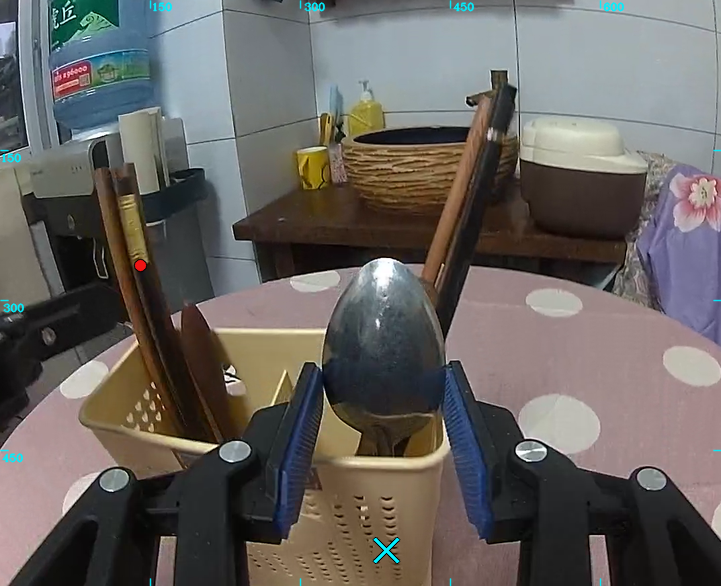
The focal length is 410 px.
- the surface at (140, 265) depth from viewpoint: 173 mm.
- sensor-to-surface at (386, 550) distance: 147 mm.
